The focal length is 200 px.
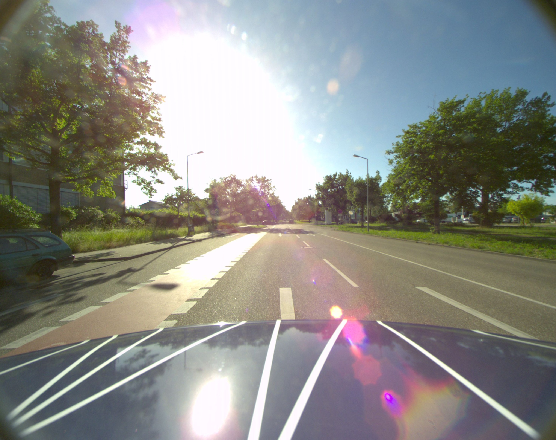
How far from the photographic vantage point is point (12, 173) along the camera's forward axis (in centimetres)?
1467

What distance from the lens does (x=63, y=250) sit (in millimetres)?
6192

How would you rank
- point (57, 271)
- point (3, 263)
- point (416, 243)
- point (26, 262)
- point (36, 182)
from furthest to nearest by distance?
point (36, 182) → point (416, 243) → point (57, 271) → point (26, 262) → point (3, 263)

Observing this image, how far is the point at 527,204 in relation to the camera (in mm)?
24425

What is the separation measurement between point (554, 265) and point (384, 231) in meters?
15.0

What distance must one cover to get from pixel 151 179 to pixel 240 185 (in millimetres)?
31656

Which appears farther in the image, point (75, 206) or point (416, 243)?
point (75, 206)

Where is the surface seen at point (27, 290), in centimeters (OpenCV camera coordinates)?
(-667, 180, 518)

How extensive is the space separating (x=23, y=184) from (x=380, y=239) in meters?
29.2

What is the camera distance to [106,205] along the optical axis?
22.7 meters

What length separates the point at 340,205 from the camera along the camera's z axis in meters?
39.4

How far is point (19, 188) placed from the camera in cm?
1520

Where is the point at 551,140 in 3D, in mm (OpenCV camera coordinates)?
(20814, -6194, 14923)

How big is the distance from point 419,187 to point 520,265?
888 centimetres

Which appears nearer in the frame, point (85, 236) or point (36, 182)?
point (85, 236)

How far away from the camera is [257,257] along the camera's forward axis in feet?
28.7

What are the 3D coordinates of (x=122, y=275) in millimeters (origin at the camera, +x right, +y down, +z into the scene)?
(-5181, 1763, 6475)

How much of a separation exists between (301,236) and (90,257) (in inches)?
558

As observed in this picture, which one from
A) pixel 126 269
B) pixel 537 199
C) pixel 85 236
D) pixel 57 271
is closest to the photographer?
pixel 57 271

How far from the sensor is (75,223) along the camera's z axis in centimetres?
1731

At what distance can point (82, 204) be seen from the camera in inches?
786

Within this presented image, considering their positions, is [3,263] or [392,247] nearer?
[3,263]

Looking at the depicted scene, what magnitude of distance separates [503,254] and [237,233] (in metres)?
23.1
